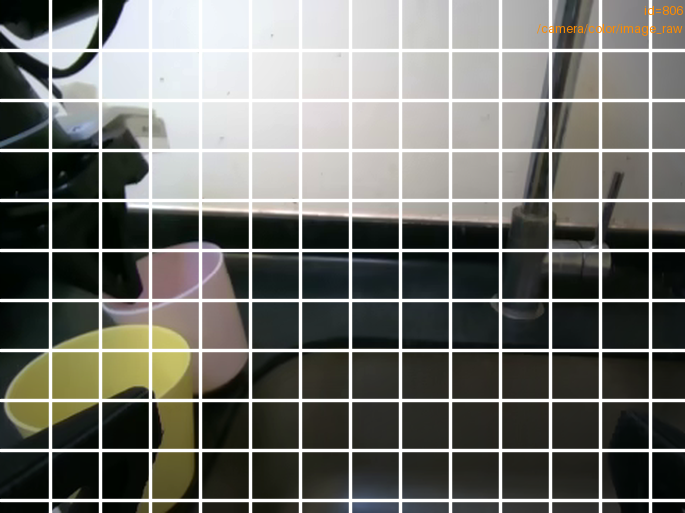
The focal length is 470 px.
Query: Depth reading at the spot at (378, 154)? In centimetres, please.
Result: Approx. 46.8 cm
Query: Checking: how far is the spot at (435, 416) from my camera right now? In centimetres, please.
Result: Approx. 40.8 cm
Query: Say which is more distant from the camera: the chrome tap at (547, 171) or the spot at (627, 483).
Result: The chrome tap at (547, 171)
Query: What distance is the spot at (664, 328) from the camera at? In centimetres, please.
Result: Approx. 38.4 cm
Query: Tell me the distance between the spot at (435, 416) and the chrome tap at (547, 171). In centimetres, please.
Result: Approx. 23.0 cm
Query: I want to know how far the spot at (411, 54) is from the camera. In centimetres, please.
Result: Approx. 42.6 cm
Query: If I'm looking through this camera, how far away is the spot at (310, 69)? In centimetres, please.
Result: Approx. 44.2 cm
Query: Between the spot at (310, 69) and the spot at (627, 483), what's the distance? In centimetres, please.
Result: Approx. 42.6 cm
